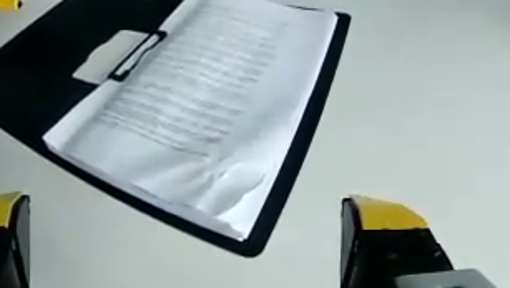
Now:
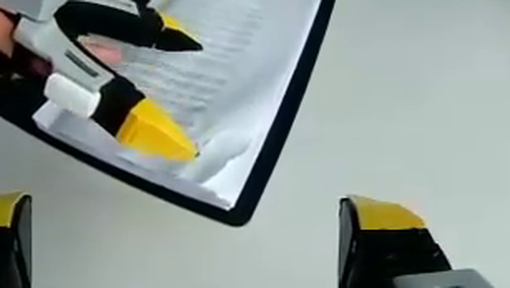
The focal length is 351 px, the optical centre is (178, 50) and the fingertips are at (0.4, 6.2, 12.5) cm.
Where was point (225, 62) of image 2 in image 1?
[239, 92]
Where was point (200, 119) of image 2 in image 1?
[215, 149]
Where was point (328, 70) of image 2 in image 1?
[340, 102]
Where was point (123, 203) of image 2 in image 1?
[135, 230]
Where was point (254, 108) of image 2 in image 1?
[268, 140]
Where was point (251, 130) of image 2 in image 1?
[265, 163]
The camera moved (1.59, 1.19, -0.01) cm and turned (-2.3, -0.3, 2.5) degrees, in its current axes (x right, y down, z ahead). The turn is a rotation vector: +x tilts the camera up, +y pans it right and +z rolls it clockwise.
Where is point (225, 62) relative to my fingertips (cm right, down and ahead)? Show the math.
Same point in image 1: (239, 92)
Lens distortion: small
Corrected for the turn = (239, 92) rotated by (2.3, 0.3, -2.5) degrees = (242, 75)
Disparity in x = 242 - 225 = 17 px
Pixels from centre = 242 - 178 = 64 px
Depth = (focal length × move right - pixels from centre × move ahead) / disparity = (351 × 1.59 - 64 × (-0.01)) / 17 = (558.09 - (-0.64)) / 17 = 558.73 / 17 = 32.9 cm
Right of the camera = (x - centre x) × depth / focal length = (225 - 178) × 32.9 / 351 = 4.4 cm
Down from the camera = (y - centre y) × depth / focal length = (62 - 50) × 32.9 / 351 = 1.1 cm
Offset = (right, down, depth) - fingertips = (4.4, 1.1, 32.9) - (0.4, 6.2, 12.5) = (4.0, -5.1, 20.4) cm
Between the fingers? no
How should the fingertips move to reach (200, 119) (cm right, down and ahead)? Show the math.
Same point in image 1: (215, 149)
Lens distortion: small
Corrected for the turn = (215, 149) rotated by (2.3, 0.3, -2.5) degrees = (220, 132)
Disparity in x = 220 - 200 = 20 px
Pixels from centre = 220 - 178 = 42 px
Depth = (focal length × move right - pixels from centre × move ahead) / disparity = (351 × 1.59 - 42 × (-0.01)) / 20 = (558.09 - (-0.42)) / 20 = 558.51 / 20 = 27.9 cm
Right of the camera = (x - centre x) × depth / focal length = (200 - 178) × 27.9 / 351 = 1.7 cm
Down from the camera = (y - centre y) × depth / focal length = (119 - 50) × 27.9 / 351 = 5.5 cm
Offset = (right, down, depth) - fingertips = (1.7, 5.5, 27.9) - (0.4, 6.2, 12.5) = (1.3, -0.7, 15.4) cm
Between the fingers? no
